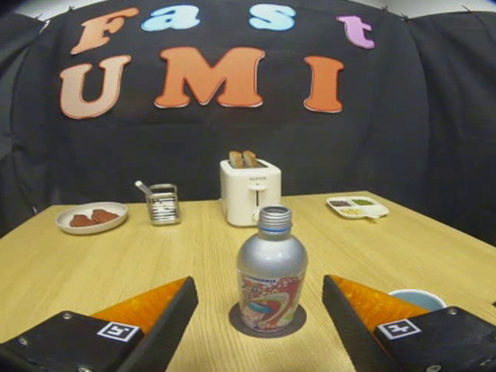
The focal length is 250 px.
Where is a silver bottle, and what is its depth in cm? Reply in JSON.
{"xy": [271, 277], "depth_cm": 20.0}
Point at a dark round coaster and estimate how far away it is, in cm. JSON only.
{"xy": [238, 323], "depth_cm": 25.1}
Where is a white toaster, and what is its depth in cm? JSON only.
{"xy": [250, 190], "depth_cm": 52.4}
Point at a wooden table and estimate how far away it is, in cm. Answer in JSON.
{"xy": [63, 269], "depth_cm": 31.9}
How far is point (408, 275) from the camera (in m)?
0.329
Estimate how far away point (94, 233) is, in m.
0.464
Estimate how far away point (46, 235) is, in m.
0.425
